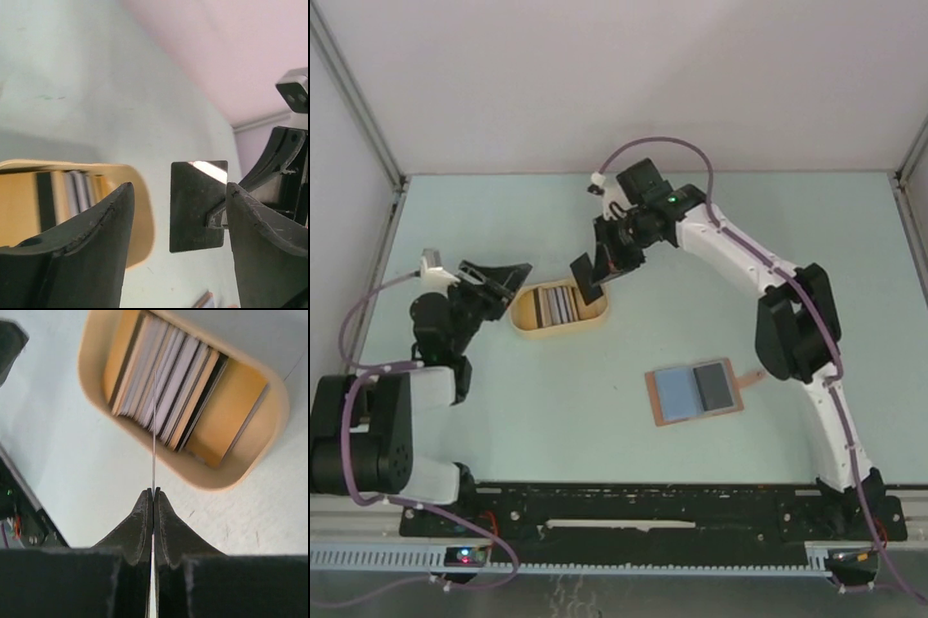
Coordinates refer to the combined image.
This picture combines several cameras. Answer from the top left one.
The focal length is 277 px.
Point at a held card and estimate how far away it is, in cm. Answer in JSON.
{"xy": [194, 205], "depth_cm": 24.7}
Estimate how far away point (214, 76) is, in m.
0.702
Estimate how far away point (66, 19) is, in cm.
33.9
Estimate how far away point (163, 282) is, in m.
0.371
